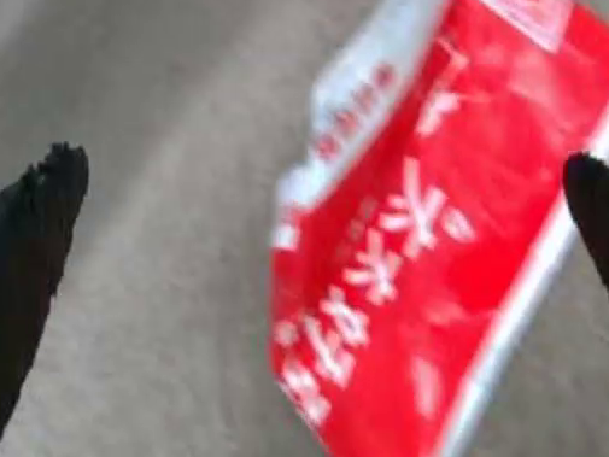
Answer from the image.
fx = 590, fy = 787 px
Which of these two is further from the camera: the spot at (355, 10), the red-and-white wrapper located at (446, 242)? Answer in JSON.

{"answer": "spot at (355, 10)"}

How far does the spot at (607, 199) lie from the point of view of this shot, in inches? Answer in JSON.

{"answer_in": 4.3}

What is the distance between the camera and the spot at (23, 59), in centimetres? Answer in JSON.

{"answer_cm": 29.3}

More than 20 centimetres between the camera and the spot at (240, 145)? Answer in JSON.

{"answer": true}

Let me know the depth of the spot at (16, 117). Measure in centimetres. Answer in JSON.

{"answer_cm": 28.4}

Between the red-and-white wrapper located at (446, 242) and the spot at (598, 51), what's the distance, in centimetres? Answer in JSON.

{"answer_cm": 8.0}

